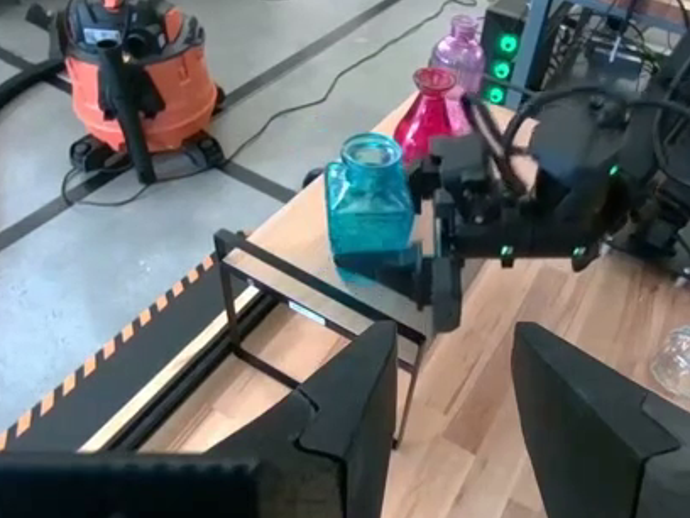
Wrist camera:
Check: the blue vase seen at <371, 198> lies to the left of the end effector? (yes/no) Yes.
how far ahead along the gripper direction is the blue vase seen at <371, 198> Roughly 31.4 centimeters.
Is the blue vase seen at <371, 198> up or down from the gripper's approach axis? Down.
